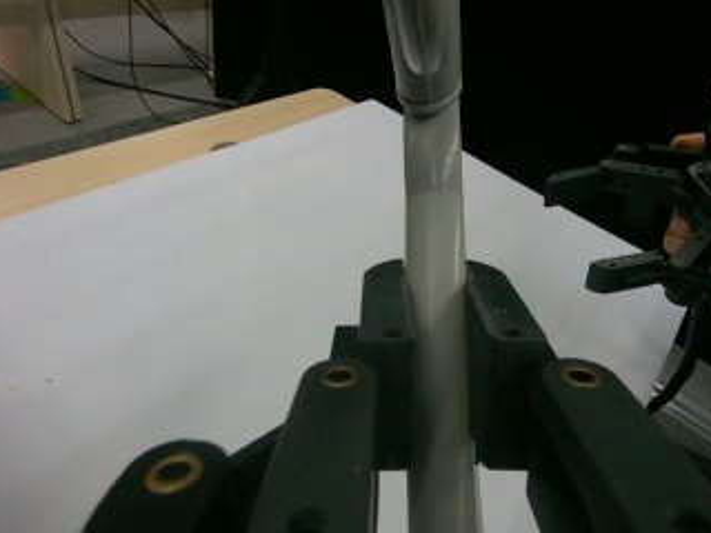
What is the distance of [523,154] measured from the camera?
1.054 meters

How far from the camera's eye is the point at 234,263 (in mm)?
432

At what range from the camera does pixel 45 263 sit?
39.6cm

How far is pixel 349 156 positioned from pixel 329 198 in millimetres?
95

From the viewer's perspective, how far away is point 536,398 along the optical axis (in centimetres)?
6.7

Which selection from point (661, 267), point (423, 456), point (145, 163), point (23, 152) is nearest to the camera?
point (423, 456)

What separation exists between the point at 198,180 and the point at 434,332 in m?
0.458

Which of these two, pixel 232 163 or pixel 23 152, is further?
pixel 23 152

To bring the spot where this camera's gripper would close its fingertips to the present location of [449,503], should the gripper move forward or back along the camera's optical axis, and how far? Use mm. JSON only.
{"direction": "back", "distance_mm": 29}

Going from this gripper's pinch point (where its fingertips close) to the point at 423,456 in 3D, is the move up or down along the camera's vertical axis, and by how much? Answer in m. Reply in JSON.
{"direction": "down", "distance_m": 0.027}

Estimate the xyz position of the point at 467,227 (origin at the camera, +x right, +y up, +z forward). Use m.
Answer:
(0.125, 0.043, 0.529)

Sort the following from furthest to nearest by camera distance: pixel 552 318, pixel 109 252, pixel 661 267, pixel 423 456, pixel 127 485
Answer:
1. pixel 552 318
2. pixel 109 252
3. pixel 661 267
4. pixel 423 456
5. pixel 127 485

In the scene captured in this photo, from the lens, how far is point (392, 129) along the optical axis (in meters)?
0.661

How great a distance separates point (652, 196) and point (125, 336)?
379 mm

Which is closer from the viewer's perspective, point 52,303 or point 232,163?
point 52,303

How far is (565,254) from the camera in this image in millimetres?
525

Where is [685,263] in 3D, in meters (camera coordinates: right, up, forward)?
(0.186, 0.002, 0.258)

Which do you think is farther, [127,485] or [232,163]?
[232,163]

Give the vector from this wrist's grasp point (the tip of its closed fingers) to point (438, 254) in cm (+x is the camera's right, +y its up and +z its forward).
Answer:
(0.0, 1.0, -1.0)

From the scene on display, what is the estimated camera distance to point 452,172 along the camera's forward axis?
11.3 cm

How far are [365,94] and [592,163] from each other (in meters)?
0.644

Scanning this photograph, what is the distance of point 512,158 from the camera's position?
3.533 feet

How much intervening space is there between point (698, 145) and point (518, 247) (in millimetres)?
228

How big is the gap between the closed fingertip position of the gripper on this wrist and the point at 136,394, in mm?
282

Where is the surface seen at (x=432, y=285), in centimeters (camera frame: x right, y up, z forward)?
(1.6, -0.4, 9.9)

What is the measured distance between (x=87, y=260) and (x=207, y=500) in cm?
40.5

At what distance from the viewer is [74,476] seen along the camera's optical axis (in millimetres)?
287
